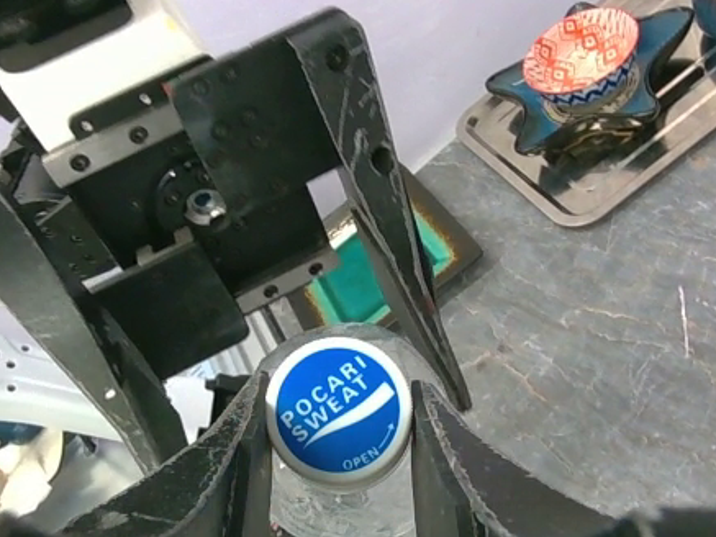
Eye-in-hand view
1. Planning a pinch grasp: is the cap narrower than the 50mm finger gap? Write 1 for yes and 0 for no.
1
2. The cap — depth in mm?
I'd say 129mm.
